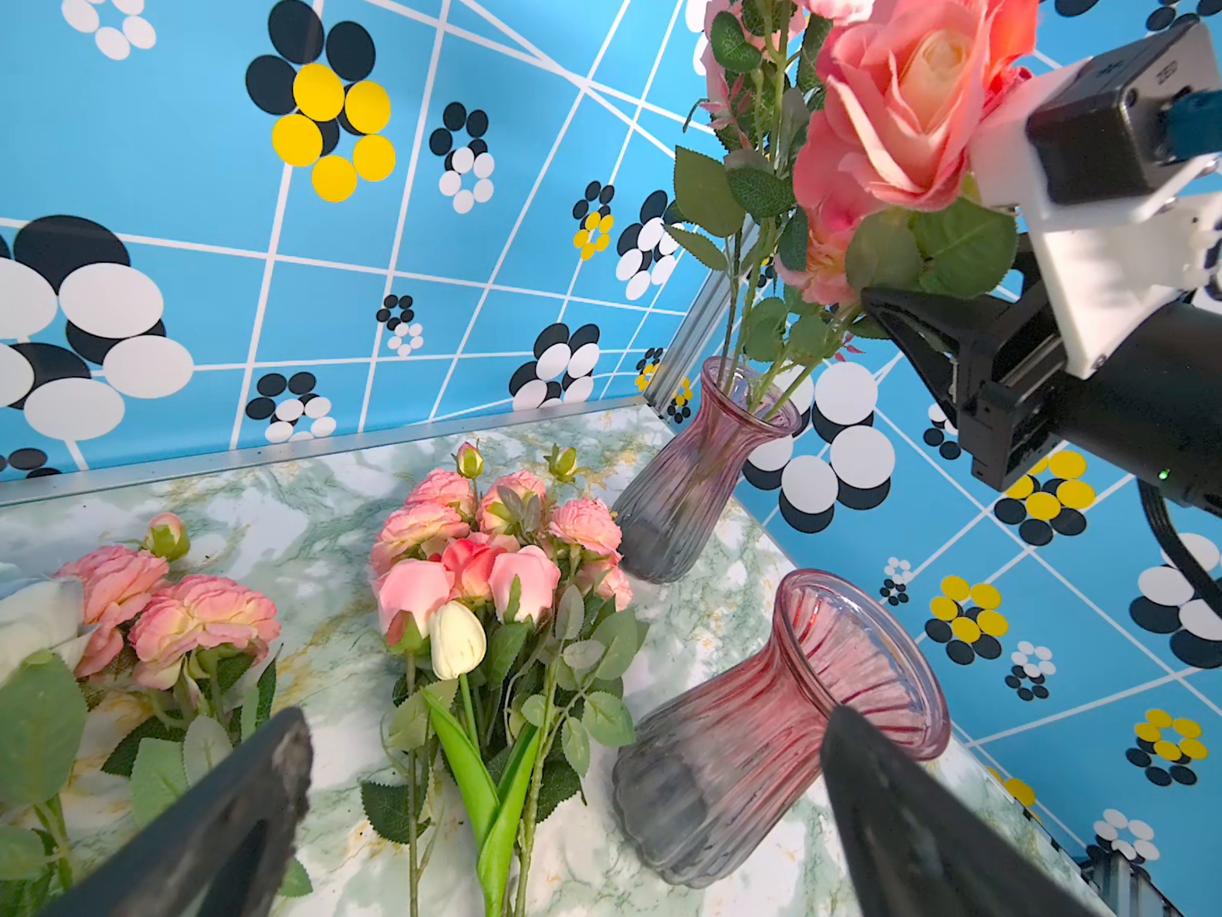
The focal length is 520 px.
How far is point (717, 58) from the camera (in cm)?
25.7
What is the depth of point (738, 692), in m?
0.320
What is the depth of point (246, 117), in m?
0.353
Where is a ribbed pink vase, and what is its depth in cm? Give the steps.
Location: (720, 763)
Endpoints: (615, 805), (909, 638)
Apparent size = √((909 − 615)² + (805 − 638)²) = 338 px
Real size ≈ 22.7 cm
Depth = focal length × real size / apparent size = 520 × 22.7 / 338 = 34.9 cm
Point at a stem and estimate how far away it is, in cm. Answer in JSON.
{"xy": [409, 656], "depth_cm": 36.1}
